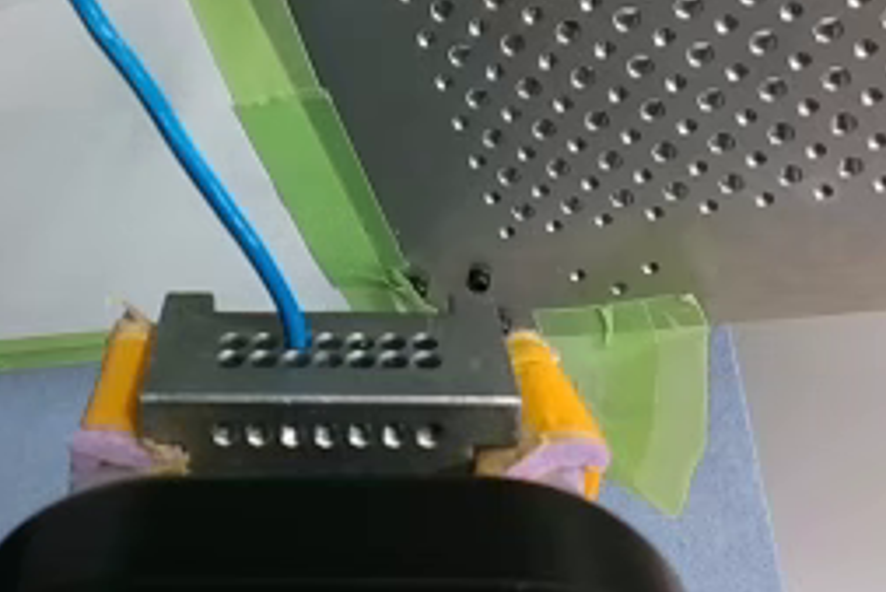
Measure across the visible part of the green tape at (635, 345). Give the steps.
Real span ≈ 8.2 cm
Edges: (619, 302), (642, 496)
Span in the image = √((642 − 619)² + (496 − 302)²) = 195 px
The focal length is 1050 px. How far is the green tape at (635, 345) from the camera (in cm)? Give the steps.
Distance from the camera = focal length × real span / span in the image = 1050 × 8.2 / 195 = 44.2 cm
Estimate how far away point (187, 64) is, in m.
0.43
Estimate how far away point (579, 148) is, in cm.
40.8
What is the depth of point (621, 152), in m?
0.40
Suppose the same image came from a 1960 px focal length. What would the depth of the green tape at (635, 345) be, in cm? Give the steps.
Distance from the camera = focal length × real span / span in the image = 1960 × 8.2 / 195 = 82.4 cm
